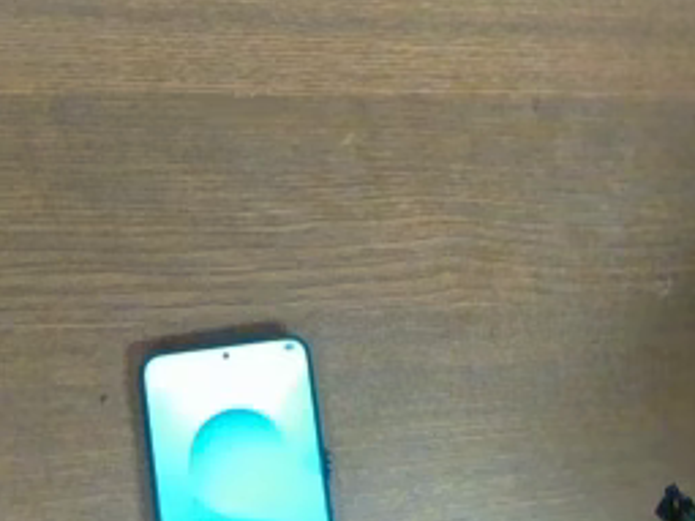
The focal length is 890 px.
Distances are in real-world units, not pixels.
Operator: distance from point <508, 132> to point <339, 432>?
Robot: 175 millimetres
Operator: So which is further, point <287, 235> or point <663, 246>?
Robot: Point <663, 246>
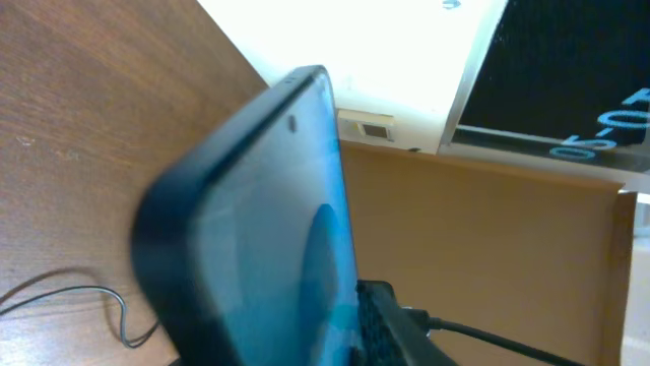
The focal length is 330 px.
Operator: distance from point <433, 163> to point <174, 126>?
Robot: 645 millimetres
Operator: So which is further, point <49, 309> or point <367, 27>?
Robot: Point <367, 27>
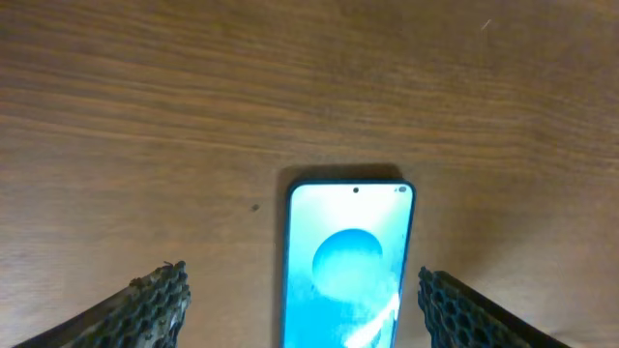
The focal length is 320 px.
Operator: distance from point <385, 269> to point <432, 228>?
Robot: 43 millimetres
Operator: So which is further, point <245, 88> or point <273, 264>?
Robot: Point <273, 264>
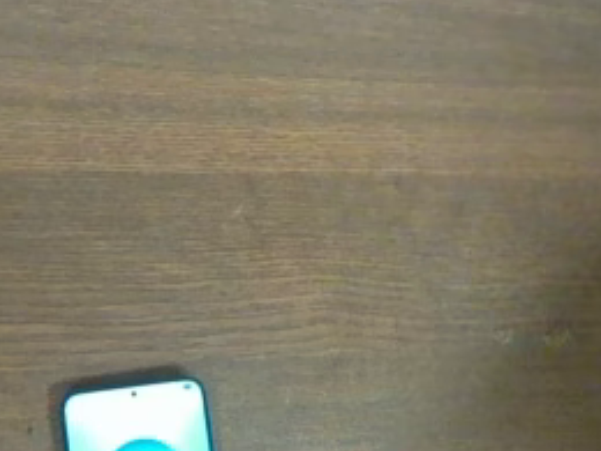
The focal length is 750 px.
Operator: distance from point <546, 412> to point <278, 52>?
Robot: 273 millimetres
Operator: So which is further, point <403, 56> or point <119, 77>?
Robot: Point <403, 56>
